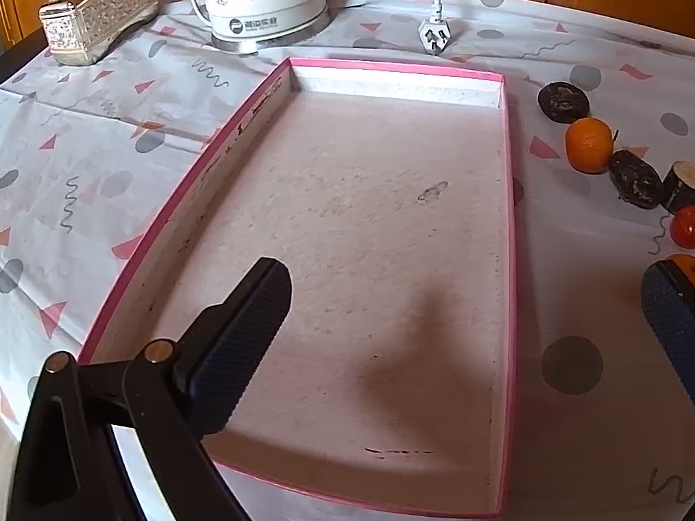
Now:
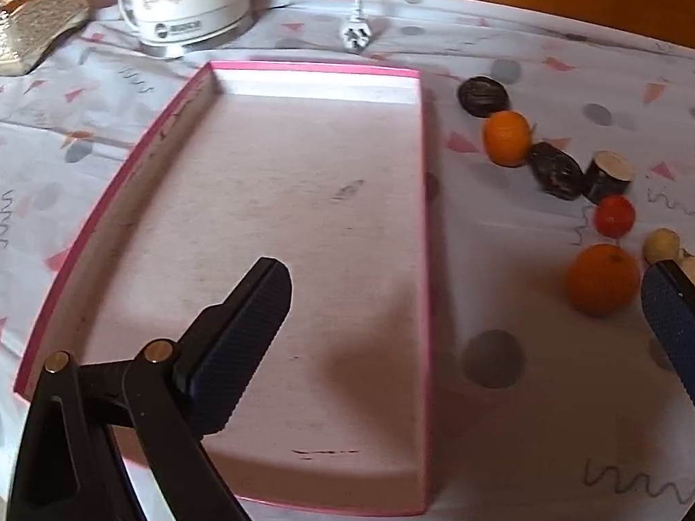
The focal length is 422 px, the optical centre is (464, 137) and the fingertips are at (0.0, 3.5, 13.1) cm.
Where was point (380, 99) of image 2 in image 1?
[462, 101]
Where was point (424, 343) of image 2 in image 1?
[507, 346]
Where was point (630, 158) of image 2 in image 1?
out of view
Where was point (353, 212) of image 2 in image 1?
[439, 214]
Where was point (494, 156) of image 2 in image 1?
[575, 163]
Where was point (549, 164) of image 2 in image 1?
[631, 173]
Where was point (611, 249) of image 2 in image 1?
[689, 260]
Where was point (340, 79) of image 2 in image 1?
[422, 80]
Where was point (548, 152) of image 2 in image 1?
[630, 160]
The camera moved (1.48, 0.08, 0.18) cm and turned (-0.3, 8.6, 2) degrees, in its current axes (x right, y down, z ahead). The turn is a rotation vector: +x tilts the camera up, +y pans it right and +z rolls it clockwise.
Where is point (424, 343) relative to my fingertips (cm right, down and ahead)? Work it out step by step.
Same point in image 1: (507, 346)
Lens distortion: too large to triangulate
Estimated depth ≈ 15.3 cm
Right of the camera ≈ -1.6 cm
Down from the camera ≈ 8.2 cm
From the fingertips = (right, down, depth) - fingertips = (-1.6, 8.2, 15.3) - (0.0, 3.5, 13.1) = (-1.6, 4.7, 2.2) cm
Would the fingertips close on that exact spot? no
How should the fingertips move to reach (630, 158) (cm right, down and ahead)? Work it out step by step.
Same point in image 1: out of view, so can't triangulate
Estimated depth ≈ 35.0 cm
Right of the camera ≈ 14.5 cm
Down from the camera ≈ 1.8 cm
From the fingertips = (right, down, depth) - fingertips = (14.5, 1.8, 35.0) - (0.0, 3.5, 13.1) = (14.5, -1.7, 21.9) cm
Would the fingertips close on that exact spot? no
